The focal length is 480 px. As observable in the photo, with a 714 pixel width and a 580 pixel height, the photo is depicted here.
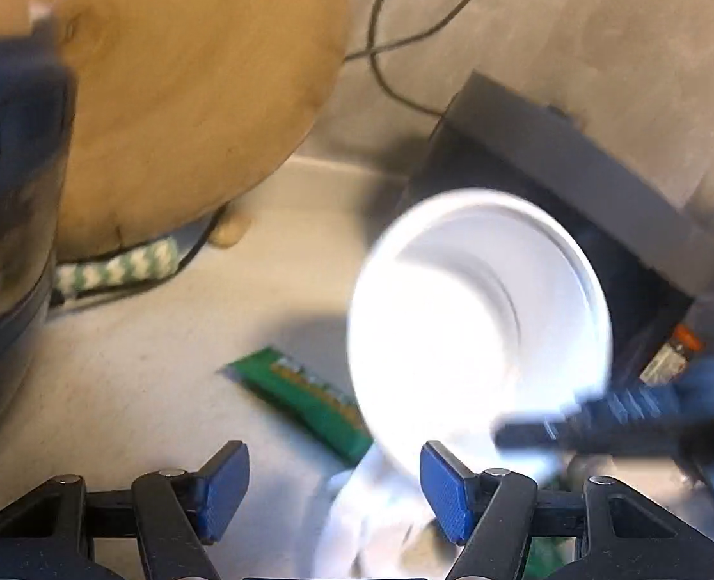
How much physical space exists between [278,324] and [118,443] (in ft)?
0.524

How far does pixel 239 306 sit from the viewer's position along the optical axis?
34.2 centimetres

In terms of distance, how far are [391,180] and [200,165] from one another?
34.6cm

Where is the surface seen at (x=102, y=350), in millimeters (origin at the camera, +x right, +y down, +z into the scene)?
(-148, 33, 248)

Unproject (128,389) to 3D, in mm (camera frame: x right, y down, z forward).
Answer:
(-124, 52, 236)

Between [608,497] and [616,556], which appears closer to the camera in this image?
[616,556]

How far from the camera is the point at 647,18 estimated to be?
52.0 cm

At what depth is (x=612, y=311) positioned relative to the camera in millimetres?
357

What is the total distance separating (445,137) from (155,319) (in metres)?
0.310

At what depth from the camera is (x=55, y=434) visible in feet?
0.623

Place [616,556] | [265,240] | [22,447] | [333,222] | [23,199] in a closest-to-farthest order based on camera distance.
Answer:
[616,556] → [23,199] → [22,447] → [265,240] → [333,222]

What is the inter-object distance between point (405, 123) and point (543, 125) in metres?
0.248

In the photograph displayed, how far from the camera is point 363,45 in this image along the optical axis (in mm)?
469

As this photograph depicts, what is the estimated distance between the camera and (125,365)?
24.8 centimetres

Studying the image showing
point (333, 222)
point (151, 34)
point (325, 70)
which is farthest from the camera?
point (333, 222)

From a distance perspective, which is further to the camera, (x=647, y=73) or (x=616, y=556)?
(x=647, y=73)

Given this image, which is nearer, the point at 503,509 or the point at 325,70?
the point at 503,509

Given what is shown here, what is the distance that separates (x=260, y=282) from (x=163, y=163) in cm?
13.2

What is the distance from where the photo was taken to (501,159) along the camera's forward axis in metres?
0.393

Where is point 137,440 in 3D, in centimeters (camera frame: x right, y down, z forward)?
(-10.9, 7.3, 21.1)

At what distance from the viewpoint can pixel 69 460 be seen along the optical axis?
18.3cm

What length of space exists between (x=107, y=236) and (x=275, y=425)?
0.163m

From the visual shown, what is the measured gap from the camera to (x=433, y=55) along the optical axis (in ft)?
1.760
